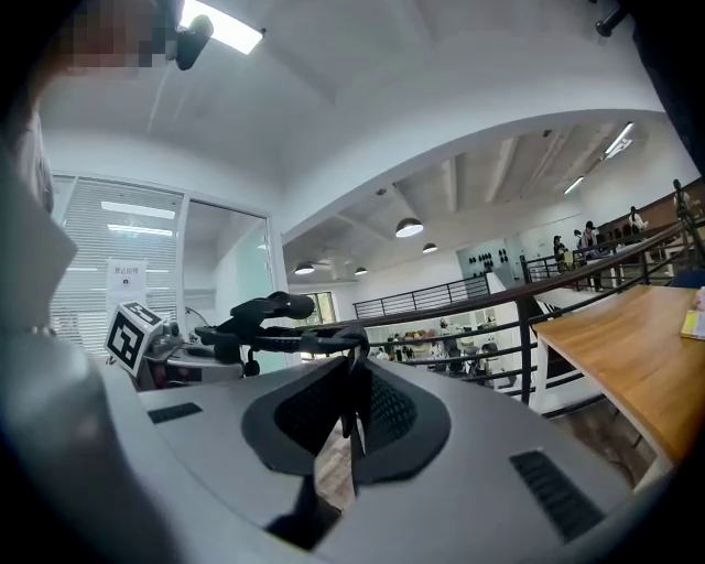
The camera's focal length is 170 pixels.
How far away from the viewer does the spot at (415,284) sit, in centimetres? Approx. 612.5 centimetres
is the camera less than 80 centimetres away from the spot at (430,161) No
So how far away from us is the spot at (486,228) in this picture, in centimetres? Approx. 456.9 centimetres
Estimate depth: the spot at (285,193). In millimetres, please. Approx. 2008 millimetres
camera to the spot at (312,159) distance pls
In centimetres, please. Approx. 177.5 centimetres
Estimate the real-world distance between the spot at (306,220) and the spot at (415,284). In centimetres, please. Approx. 528.8 centimetres
